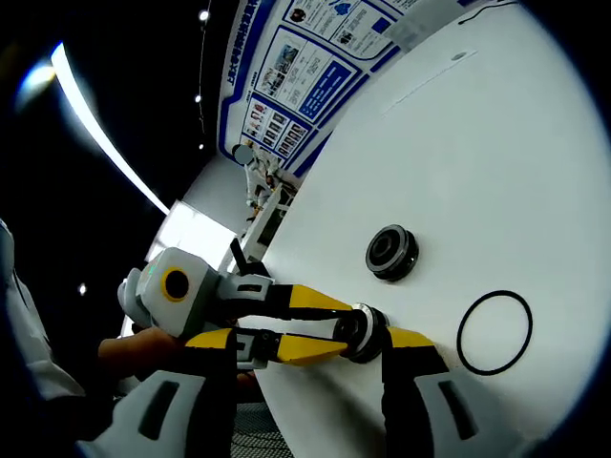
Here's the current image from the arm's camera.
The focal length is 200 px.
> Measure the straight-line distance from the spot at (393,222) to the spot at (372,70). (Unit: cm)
Approximately 220.4 cm.
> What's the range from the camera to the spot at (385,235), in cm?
Looks like 15.0 cm.
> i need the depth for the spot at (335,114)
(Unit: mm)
Roughly 2241 mm from the viewpoint.
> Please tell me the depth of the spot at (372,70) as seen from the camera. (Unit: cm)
146.6 cm.
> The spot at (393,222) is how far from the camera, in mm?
180 mm, roughly.
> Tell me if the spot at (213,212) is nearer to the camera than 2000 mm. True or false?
False.
